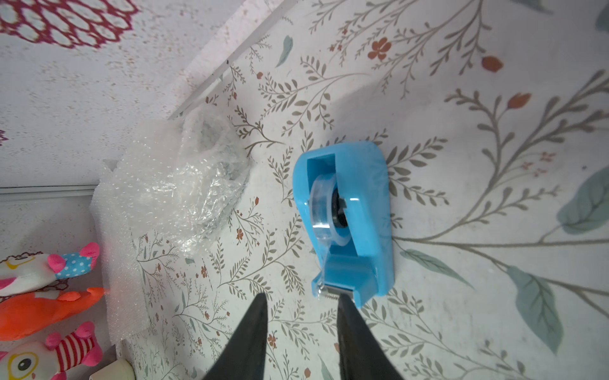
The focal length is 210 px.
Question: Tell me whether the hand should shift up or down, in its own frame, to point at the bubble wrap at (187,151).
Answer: Up.

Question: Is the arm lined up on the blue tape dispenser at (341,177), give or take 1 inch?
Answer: No.

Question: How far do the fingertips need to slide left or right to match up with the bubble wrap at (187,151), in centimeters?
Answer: Left: 10.9 centimeters.

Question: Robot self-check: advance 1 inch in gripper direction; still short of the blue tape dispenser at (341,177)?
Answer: Yes.

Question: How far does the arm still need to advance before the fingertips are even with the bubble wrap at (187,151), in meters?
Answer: 0.128 meters.

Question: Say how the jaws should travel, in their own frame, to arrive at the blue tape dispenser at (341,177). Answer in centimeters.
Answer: Right: 2.2 centimeters, up: 3.6 centimeters, forward: 5.2 centimeters.

